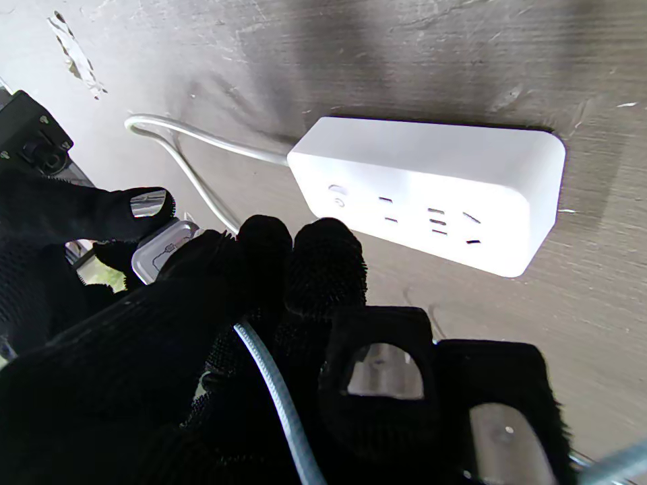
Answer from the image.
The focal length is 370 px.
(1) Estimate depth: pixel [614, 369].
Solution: about 19.2 cm
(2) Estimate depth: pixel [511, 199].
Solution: about 12.2 cm
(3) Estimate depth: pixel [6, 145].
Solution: about 17.6 cm
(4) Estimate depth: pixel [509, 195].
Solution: about 12.1 cm
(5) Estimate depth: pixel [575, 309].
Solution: about 18.1 cm
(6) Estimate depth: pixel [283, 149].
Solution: about 23.9 cm
